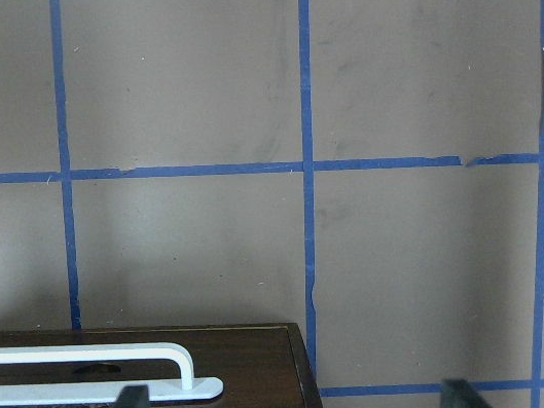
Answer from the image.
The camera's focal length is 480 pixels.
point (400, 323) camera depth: 495 millimeters
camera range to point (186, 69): 470 millimeters
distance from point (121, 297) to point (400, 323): 289 millimeters
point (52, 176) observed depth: 473 millimeters
